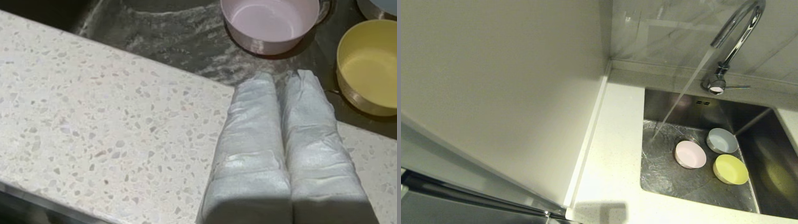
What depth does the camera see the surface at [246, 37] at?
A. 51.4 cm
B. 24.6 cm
A
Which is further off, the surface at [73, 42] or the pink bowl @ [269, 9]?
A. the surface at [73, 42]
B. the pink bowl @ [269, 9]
B
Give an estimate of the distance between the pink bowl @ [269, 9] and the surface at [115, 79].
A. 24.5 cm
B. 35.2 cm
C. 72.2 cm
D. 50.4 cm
B
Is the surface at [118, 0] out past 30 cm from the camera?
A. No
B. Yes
B
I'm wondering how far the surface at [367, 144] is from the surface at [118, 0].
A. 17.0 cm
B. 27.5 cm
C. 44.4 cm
C
